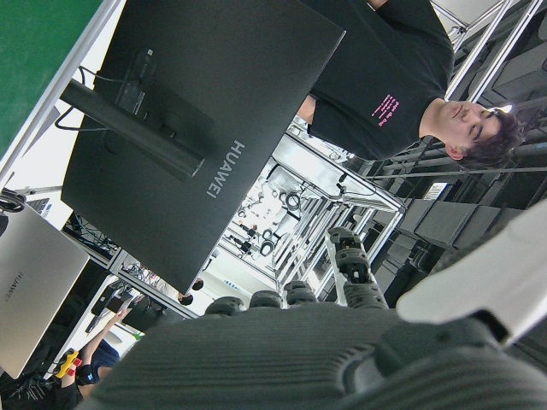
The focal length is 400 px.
Depth reading at the spot at pixel <420, 108>? Tell me briefly.
130.3cm or so.
Measure the spot at pixel <420, 108> to the laptop lid at <34, 283>, straight line. Tell me briefly.
Looks like 118.7cm.
does the spot at pixel <491, 246> sit closer to the lens than the laptop lid at <34, 283> does
Answer yes or no.
yes
please estimate depth for the spot at pixel <294, 76>
Tell me briefly.
About 56.3cm.
Looking at this photo, what's the depth of the spot at pixel <416, 88>? Answer in a sentence.
Its depth is about 127.8cm.
Order the spot at pixel <453, 284> and the spot at pixel <477, 161> by distance to the camera: which is closest? Tell me briefly.
Closer: the spot at pixel <453, 284>
